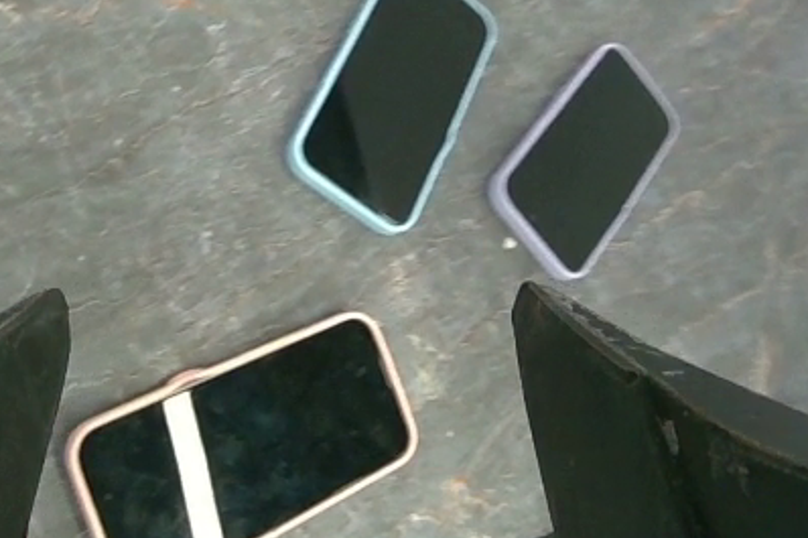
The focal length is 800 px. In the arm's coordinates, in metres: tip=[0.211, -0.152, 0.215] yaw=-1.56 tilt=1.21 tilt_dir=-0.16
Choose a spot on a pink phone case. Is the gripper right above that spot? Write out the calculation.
Pink phone case: pixel (191, 378)
Going straight down, the gripper lands at: (86, 387)
Error right in the image ≈ 0.042 m
Error up in the image ≈ 0.005 m
Image right, in the arm's axes = (cos(yaw), sin(yaw)) = (cos(-1.56), sin(-1.56)) = (0.011, -1.000)
Image up, in the arm's axes = (-sin(yaw), cos(yaw)) = (1.000, 0.011)
Move = error right × image right + error up × image up = 0.042 × (0.011, -1.000) + 0.005 × (1.000, 0.011) = (0.005, -0.042) m
Target = tip + move = (0.211, -0.152) + (0.005, -0.042) = (0.216, -0.194) m
Distance to move = √(0.005² + (-0.042)²) = 0.042 m
Lined up (within 0.02 m)? 0.042 ≥ 0.02, so no
